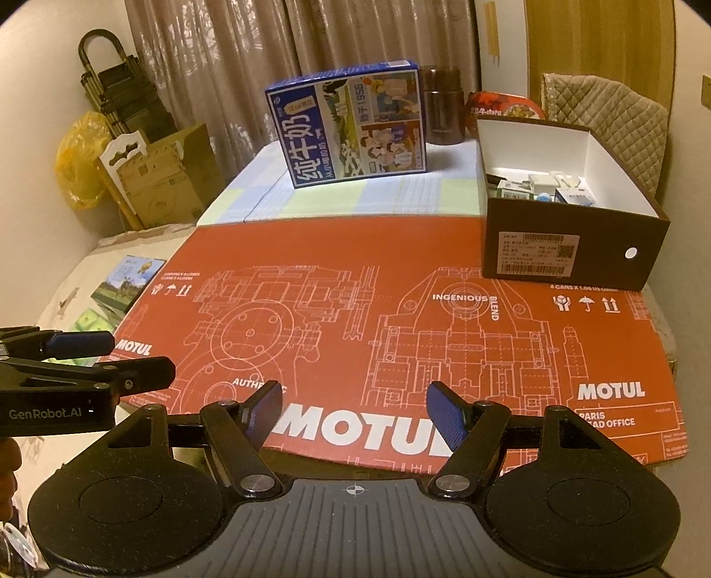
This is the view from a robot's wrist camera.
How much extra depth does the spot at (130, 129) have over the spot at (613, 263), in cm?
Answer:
roughly 107.8 centimeters
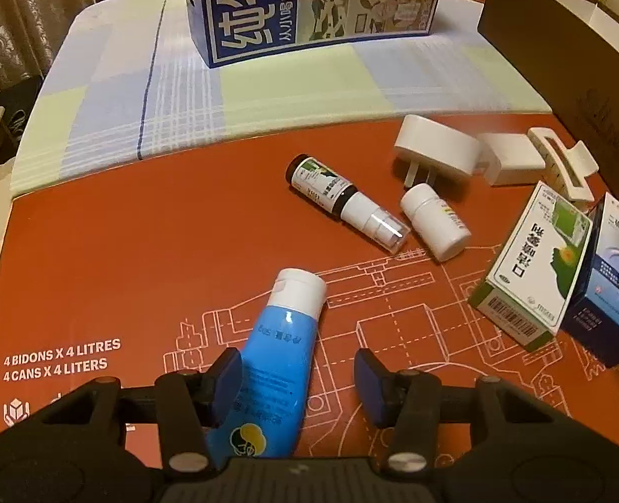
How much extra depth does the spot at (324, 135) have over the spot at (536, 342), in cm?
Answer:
roughly 10.0 centimeters
